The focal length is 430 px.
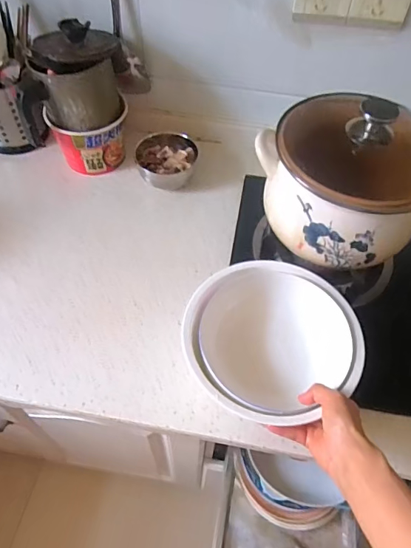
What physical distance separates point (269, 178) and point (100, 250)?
0.31 metres

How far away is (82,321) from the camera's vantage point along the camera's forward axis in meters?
0.66

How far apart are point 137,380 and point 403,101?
26.80 inches

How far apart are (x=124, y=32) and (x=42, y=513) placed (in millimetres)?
1235

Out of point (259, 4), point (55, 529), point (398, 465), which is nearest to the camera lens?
point (398, 465)

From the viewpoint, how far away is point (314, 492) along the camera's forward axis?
67.3 cm

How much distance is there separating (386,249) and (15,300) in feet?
1.81

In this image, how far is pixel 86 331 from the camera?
652mm

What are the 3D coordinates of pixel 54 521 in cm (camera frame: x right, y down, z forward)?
(-42.6, 69.9, 122.2)

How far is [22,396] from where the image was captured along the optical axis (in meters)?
0.60

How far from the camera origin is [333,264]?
1.952ft

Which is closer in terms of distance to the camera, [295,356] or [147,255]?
[295,356]

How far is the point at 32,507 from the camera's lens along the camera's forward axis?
122.4 centimetres

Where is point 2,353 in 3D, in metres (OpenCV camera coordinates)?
(-0.291, 0.114, 0.622)

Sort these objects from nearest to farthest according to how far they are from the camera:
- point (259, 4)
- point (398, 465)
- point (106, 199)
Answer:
point (398, 465)
point (259, 4)
point (106, 199)

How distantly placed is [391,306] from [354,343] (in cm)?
47.5

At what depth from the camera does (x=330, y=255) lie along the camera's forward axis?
0.58 meters

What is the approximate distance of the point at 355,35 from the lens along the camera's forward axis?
2.344 feet

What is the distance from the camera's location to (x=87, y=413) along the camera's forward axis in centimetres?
58.5

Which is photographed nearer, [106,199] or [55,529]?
[106,199]

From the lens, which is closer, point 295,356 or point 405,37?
point 295,356

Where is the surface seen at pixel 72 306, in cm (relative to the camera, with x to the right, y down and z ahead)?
(-20.7, 5.1, 67.7)

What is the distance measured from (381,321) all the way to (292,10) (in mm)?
649
